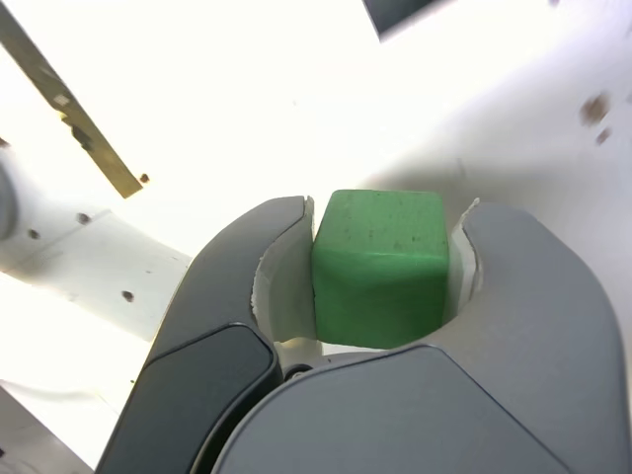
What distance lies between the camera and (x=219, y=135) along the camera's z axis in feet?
0.729

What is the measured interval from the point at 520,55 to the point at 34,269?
0.358 meters

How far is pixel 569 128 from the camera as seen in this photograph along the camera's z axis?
7.34 inches

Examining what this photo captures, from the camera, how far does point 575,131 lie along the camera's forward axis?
0.186 meters

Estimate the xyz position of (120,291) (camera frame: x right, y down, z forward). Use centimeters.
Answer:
(-14.8, 4.2, 29.6)

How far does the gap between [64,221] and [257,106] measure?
0.172 meters

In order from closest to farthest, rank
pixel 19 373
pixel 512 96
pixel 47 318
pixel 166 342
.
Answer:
pixel 166 342
pixel 512 96
pixel 47 318
pixel 19 373

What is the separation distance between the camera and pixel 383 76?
0.628ft

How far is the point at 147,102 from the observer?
221 mm

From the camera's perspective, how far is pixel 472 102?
0.189 meters

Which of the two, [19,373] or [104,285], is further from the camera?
[19,373]

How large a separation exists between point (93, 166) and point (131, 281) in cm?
8.9

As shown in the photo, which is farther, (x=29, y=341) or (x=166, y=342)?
(x=29, y=341)

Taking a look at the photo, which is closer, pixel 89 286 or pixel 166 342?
pixel 166 342

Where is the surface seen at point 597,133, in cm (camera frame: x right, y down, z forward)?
(13.8, -5.0, 18.5)

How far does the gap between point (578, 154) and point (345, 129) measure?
118 mm

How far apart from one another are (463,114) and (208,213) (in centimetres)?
16.0

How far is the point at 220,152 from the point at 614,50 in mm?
199

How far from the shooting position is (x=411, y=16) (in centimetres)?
17.7

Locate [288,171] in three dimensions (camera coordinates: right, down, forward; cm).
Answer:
(-1.4, -3.8, 22.4)

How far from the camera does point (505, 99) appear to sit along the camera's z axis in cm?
18.6

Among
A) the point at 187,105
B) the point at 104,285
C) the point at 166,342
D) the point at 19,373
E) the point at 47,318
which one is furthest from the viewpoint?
the point at 19,373

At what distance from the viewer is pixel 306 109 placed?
206 mm
